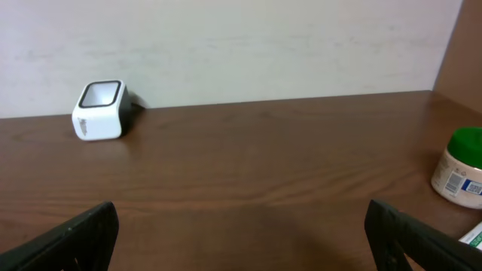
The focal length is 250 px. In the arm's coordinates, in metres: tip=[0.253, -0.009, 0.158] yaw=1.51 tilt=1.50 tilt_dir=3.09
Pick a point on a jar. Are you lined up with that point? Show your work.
Jar: at (457, 174)
Spot straight below the gripper: below the image
Gap right in the image ~ 0.254 m
Gap up in the image ~ 0.170 m
Image right, in the arm's axes = (cos(yaw), sin(yaw)) = (cos(1.51), sin(1.51)) = (0.061, 0.998)
Image up, in the arm's axes = (-sin(yaw), cos(yaw)) = (-0.998, 0.061)
Move = gap right * image right + gap up * image up = 0.254 * (0.061, 0.998) + 0.170 * (-0.998, 0.061) = (-0.154, 0.264) m
Goal = tip + move = (0.253, -0.009) + (-0.154, 0.264) = (0.099, 0.255) m
Distance to move = sqrt((-0.154)**2 + 0.264**2) = 0.306 m
Lined up (within 0.02 m)? 0.306 >= 0.02, so no
